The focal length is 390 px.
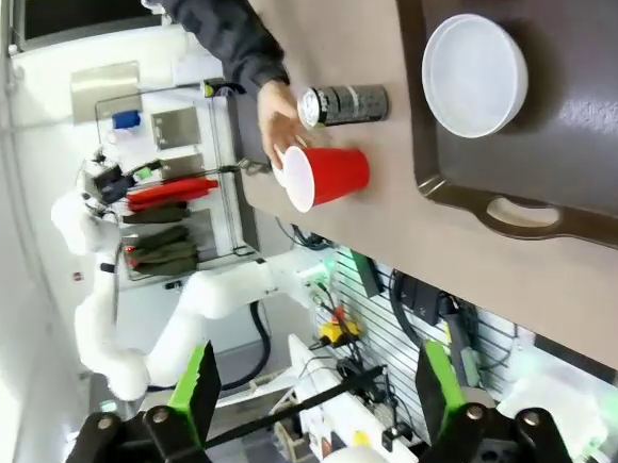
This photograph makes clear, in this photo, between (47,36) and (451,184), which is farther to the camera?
(47,36)

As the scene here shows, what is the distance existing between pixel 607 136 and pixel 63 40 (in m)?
4.987

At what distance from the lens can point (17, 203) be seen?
131.99 inches

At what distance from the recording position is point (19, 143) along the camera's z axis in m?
3.460

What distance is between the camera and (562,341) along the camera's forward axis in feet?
1.057

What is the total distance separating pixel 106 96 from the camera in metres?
3.774

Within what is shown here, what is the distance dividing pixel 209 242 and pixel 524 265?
14.588 feet

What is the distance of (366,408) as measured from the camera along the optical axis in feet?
3.263

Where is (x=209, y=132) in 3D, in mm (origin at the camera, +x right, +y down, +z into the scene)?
(-1134, -1135, 4221)

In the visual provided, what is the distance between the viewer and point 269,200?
1.030 meters

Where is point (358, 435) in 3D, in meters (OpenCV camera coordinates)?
(0.148, 0.610, 1.038)

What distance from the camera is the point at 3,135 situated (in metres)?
3.158

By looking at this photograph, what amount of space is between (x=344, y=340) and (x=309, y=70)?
697mm

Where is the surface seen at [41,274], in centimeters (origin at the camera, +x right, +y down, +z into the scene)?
(-299.0, 44.7, 357.4)

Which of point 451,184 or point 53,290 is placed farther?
point 53,290

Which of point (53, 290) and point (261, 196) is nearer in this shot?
point (261, 196)

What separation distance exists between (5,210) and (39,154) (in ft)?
2.862

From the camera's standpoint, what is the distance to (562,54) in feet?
0.844

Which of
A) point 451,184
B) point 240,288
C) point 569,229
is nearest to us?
point 569,229

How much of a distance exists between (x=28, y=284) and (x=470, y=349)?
403.3 cm

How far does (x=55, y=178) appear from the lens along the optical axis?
3.682m

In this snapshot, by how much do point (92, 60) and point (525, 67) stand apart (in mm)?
4687

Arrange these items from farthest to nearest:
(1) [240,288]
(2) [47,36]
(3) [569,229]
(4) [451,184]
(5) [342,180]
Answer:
(2) [47,36]
(1) [240,288]
(5) [342,180]
(4) [451,184]
(3) [569,229]
